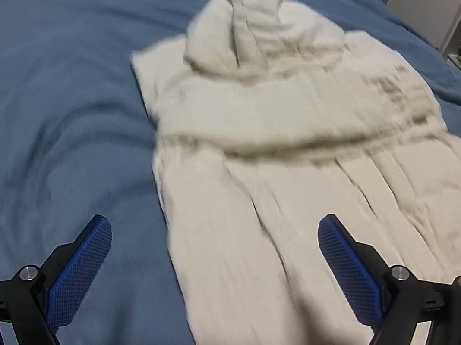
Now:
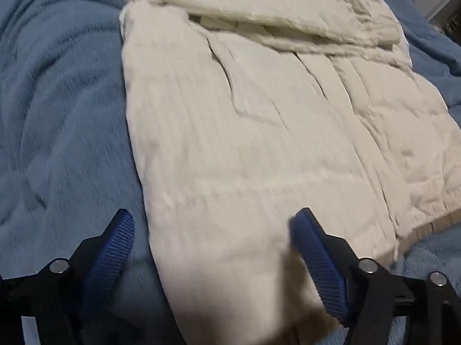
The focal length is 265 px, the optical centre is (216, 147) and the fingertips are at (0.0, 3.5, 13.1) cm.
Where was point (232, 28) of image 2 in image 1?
[270, 153]
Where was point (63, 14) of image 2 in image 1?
[92, 163]
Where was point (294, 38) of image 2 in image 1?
[332, 146]
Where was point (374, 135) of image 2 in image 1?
[421, 231]
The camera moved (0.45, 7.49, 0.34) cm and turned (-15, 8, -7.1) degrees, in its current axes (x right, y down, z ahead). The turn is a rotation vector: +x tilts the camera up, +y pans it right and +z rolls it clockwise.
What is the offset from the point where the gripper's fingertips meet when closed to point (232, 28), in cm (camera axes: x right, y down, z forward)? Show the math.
In image 1: (270, 153)
Lens distortion: too large to triangulate
Estimated depth ~ 27.3 cm
Right of the camera ~ 1.7 cm
Down from the camera ~ -13.2 cm
From the fingertips = (right, down, depth) - fingertips = (1.7, -13.2, 27.3) - (0.0, 3.5, 13.1) = (1.7, -16.7, 14.2) cm
Would closing now pinch that exact spot? no
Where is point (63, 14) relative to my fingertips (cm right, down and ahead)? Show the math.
In image 1: (92, 163)
Lens distortion: too large to triangulate
Estimated depth ~ 21.1 cm
Right of the camera ~ -15.5 cm
Down from the camera ~ -13.4 cm
From the fingertips = (right, down, depth) - fingertips = (-15.5, -13.4, 21.1) - (0.0, 3.5, 13.1) = (-15.5, -16.9, 8.0) cm
Would closing now pinch that exact spot? no
